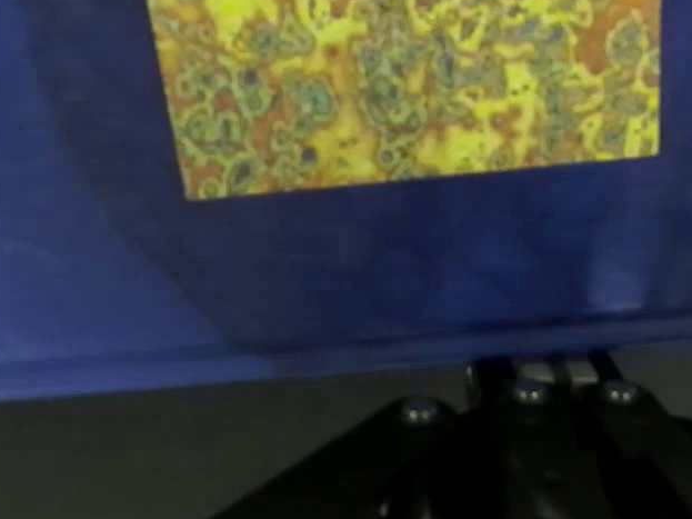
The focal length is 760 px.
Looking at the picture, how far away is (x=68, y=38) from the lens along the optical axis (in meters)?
0.120

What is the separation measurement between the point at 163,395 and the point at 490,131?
10.4cm

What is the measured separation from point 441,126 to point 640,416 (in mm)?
54

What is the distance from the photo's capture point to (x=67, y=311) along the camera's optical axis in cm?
13.7

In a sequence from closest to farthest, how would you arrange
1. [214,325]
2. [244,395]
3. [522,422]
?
1. [522,422]
2. [214,325]
3. [244,395]

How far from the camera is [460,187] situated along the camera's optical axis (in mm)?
124

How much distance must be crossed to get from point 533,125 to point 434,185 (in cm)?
1.8

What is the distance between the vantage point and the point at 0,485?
19.3cm

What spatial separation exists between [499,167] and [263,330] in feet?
0.164

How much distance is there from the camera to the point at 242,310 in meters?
0.135

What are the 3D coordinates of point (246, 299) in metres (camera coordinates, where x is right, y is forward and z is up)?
(-0.017, 0.134, -0.007)

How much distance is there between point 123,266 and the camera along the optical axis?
0.133m

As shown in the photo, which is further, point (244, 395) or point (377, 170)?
point (244, 395)

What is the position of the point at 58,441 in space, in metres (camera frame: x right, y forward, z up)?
(-0.069, 0.187, -0.044)

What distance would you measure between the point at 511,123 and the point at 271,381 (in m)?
0.087

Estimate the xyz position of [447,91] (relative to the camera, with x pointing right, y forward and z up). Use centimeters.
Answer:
(1.6, 11.8, 2.6)

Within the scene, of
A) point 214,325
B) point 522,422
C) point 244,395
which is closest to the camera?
point 522,422

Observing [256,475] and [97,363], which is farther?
[256,475]

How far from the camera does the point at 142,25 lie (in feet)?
0.389

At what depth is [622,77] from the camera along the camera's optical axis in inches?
4.58

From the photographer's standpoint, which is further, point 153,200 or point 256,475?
point 256,475

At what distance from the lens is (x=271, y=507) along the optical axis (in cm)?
9.8
